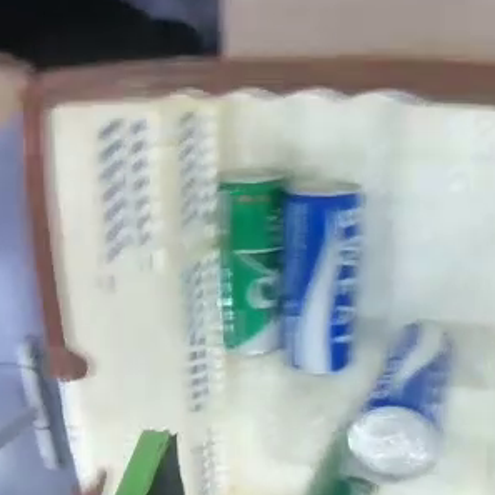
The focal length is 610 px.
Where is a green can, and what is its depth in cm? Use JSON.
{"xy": [252, 192], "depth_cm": 39.0}
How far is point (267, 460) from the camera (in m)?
0.521
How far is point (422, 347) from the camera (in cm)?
41.1
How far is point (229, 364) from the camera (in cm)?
50.0
